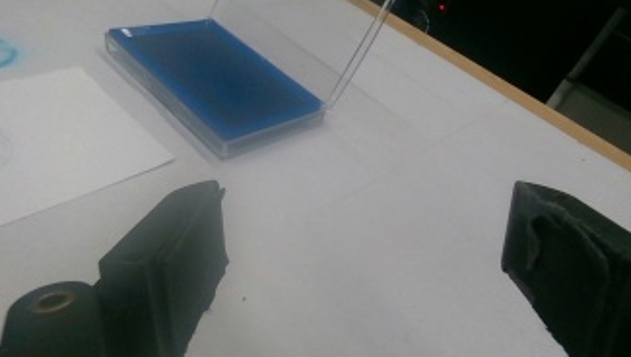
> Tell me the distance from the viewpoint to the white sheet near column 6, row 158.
It's about 0.211 m away.
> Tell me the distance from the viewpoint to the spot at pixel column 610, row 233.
It's about 0.072 m away.
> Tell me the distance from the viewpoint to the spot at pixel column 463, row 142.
It's about 0.338 m away.
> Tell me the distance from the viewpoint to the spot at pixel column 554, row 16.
It's about 1.495 m away.
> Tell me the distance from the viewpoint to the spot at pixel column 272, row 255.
It's about 0.206 m away.
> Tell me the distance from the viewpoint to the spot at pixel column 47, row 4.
It's about 0.332 m away.
